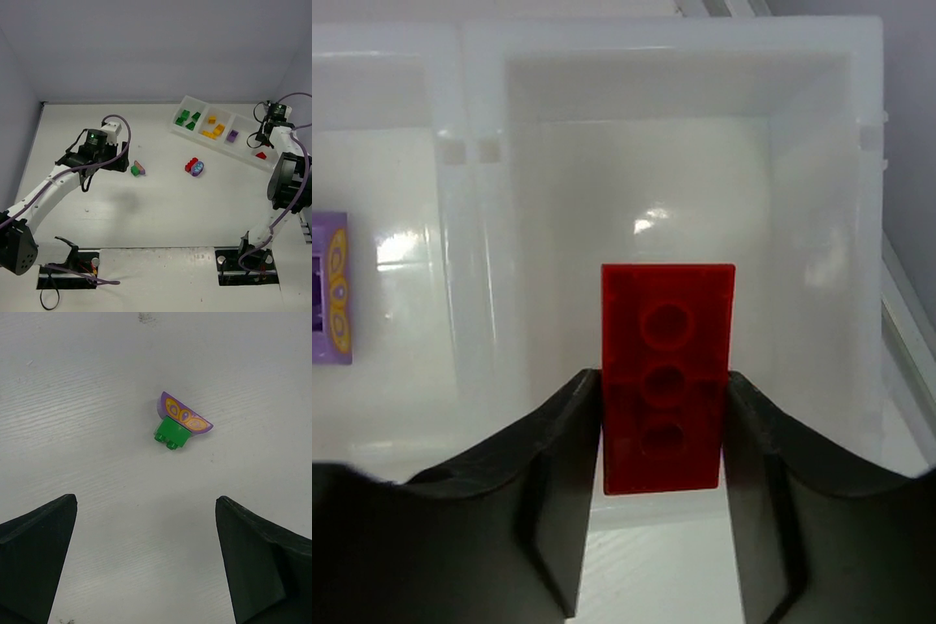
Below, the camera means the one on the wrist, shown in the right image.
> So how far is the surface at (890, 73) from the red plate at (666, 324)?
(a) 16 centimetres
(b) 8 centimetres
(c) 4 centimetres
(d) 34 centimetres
a
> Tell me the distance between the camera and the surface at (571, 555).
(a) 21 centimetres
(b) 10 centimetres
b
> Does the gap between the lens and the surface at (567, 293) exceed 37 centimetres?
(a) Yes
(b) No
b
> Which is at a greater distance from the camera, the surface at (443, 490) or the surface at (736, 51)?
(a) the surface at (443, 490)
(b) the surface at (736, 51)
b
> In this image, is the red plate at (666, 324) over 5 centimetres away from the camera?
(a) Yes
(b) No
a
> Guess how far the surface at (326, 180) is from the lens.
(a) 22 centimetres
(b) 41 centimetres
a
